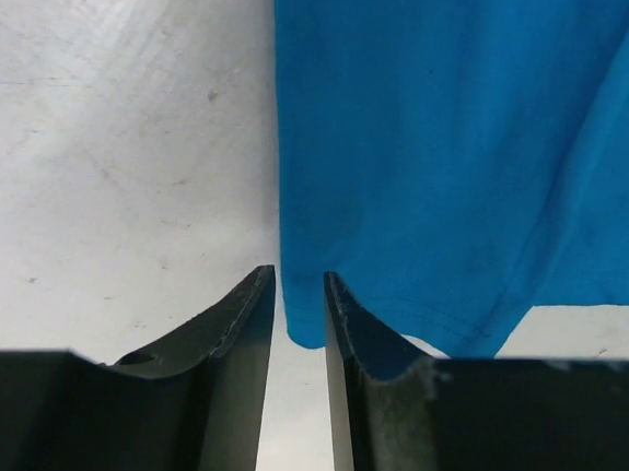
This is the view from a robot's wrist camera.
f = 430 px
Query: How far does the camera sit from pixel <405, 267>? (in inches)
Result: 7.0 inches
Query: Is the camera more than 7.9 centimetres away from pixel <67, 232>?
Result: yes
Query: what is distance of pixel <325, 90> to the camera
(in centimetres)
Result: 13.3 centimetres
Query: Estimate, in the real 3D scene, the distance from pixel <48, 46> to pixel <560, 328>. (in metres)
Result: 0.241 metres
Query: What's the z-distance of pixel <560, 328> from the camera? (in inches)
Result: 8.4 inches
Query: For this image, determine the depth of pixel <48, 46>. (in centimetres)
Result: 12.1 centimetres
